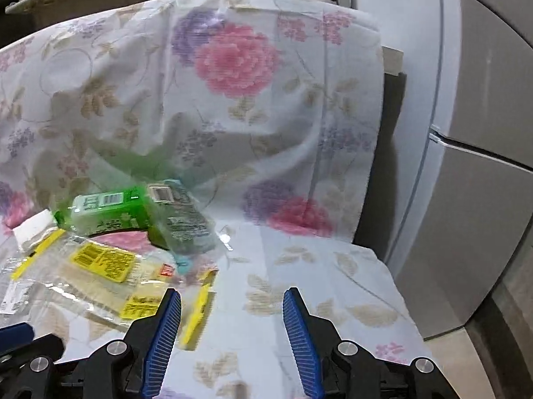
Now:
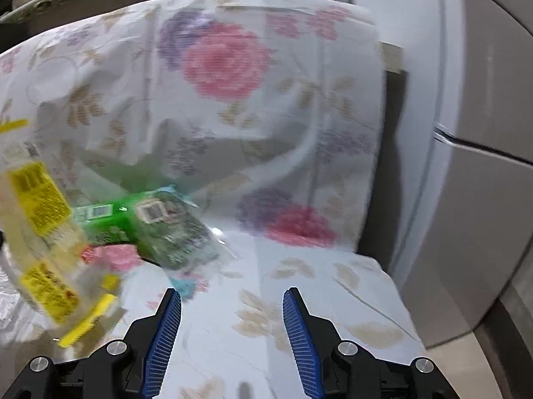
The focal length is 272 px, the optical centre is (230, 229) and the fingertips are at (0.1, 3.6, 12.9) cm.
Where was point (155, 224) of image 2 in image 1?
[166, 212]
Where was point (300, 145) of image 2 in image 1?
[304, 141]
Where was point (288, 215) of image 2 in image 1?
[290, 206]
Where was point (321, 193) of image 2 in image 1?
[321, 186]
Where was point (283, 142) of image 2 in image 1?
[288, 138]
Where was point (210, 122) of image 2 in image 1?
[220, 117]
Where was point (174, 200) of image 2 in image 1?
[183, 190]
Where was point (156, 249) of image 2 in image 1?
[167, 235]
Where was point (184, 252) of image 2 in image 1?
[193, 240]
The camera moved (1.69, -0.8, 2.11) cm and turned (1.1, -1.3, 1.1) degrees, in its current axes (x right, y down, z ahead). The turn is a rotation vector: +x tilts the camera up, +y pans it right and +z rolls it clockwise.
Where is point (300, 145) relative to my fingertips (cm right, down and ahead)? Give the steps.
In image 1: (304, 141)
Lens distortion: small
Corrected for the turn = (304, 141) rotated by (-1.1, 1.3, -1.1) degrees = (309, 145)
Shift in x = 309 - 300 = 9 px, too small to triangulate
Estimated depth ≈ 32.1 cm
Right of the camera ≈ 8.8 cm
Down from the camera ≈ -10.5 cm
Offset = (right, down, depth) - fingertips = (8.8, -10.5, 32.1) - (0.1, 3.6, 12.9) = (8.7, -14.1, 19.2) cm
Would closing now pinch that exact spot? no
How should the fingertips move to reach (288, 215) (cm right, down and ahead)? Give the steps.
In image 1: (290, 206)
Lens distortion: small
Corrected for the turn = (290, 206) rotated by (-1.1, 1.3, -1.1) degrees = (296, 210)
Shift in x = 296 - 288 = 8 px, too small to triangulate
Estimated depth ≈ 37.6 cm
Right of the camera = (x - centre x) × depth / focal length = (288 - 230) × 37.6 / 272 = 8.0 cm
Down from the camera = (y - centre y) × depth / focal length = (215 - 229) × 37.6 / 272 = -1.9 cm
Offset = (right, down, depth) - fingertips = (8.0, -1.9, 37.6) - (0.1, 3.6, 12.9) = (7.9, -5.5, 24.7) cm
Would closing now pinch that exact spot? no
